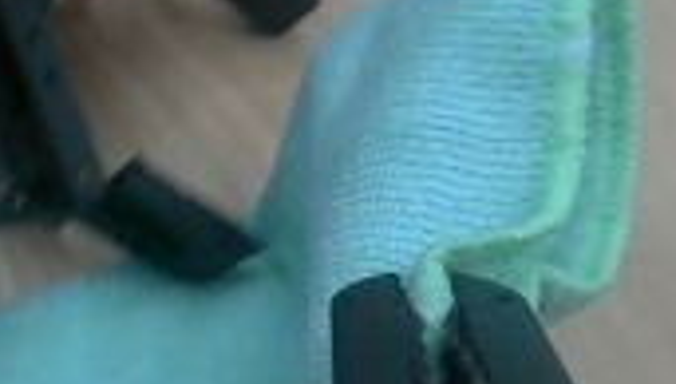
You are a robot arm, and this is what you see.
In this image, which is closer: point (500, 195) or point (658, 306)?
Point (500, 195)
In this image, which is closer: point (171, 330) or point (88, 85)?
Point (171, 330)
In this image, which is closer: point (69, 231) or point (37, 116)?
Point (37, 116)
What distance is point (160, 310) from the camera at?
About 22.1 centimeters
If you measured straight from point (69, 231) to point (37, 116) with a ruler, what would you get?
About 5.5 centimeters
